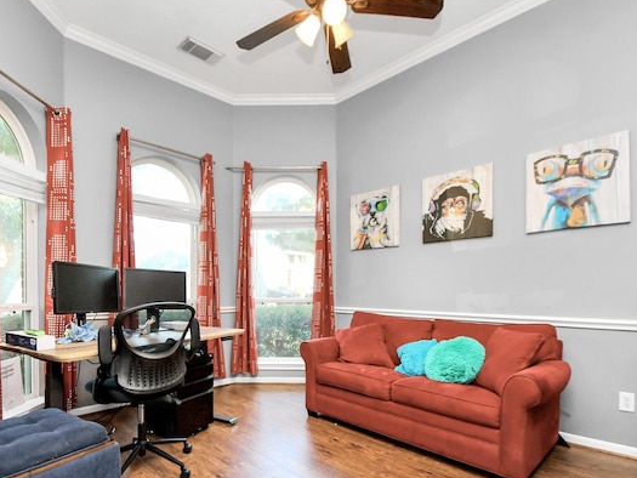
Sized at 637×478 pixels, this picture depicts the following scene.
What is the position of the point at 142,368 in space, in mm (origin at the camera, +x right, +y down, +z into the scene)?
(-999, 732, 2142)

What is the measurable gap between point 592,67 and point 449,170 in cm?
117

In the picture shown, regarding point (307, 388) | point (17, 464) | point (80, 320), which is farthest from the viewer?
point (307, 388)

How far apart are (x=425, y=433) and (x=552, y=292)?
1375 mm

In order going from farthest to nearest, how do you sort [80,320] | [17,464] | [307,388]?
[307,388], [80,320], [17,464]

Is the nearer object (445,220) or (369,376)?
(369,376)

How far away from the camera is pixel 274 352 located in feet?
14.8

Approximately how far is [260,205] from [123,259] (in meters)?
1.72

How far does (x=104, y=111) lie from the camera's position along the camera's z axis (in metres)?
3.46

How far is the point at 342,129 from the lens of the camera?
4.51 metres

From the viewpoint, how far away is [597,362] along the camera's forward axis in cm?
275

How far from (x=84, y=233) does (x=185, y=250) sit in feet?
3.83

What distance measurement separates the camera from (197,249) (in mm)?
4329

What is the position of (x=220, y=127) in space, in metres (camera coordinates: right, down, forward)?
(-1.14, -1.28, 4.45)

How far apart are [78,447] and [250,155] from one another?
355 centimetres

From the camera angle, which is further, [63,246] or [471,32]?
[471,32]

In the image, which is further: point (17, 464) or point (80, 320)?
point (80, 320)

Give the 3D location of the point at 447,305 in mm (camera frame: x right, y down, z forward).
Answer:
(1116, 581, 3511)

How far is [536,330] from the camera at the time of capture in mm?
2819

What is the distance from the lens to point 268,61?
3.86 metres

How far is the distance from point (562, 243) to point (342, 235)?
2106mm

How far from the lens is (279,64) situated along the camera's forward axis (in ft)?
12.9

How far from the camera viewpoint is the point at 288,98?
454 cm
